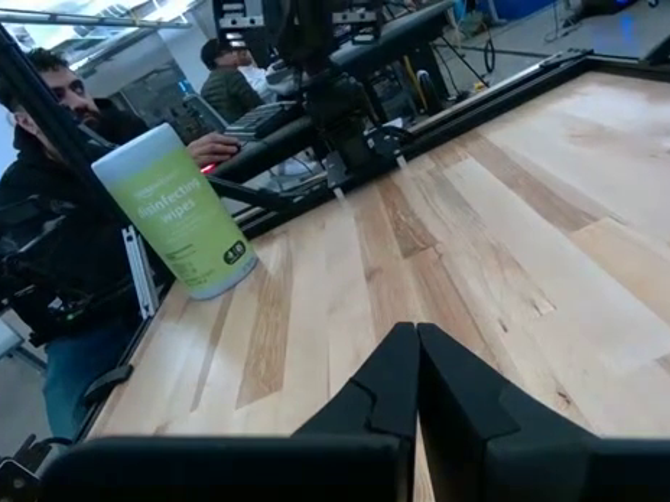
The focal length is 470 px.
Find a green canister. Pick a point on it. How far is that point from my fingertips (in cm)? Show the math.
Where the fingertips would meet: pixel (416, 341), depth ≈ 10.9 cm
Green canister: pixel (148, 172), depth ≈ 54.8 cm
Ahead = object depth − fingertip depth = 54.8 − 10.9 = 43.9 cm
Right of the fingertips ≈ -27.2 cm
Down from the fingertips ≈ -12.4 cm
Straight-line distance = √(ahead² + right² + down²) = √(43.9² + (-27.2)² + (-12.4)²) = 53.1 cm
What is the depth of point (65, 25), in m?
4.363
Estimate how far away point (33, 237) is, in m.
0.784
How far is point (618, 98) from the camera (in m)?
0.565
